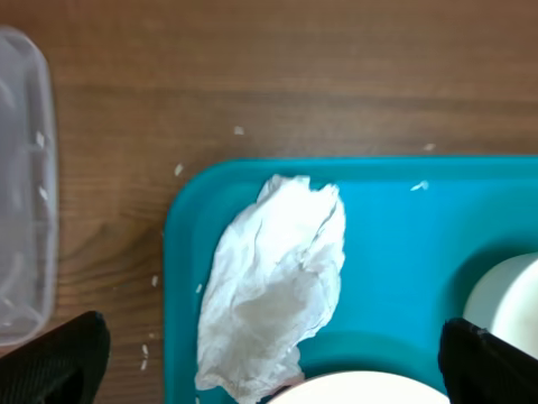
end effector tip to the tub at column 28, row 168 distance (cm)	21
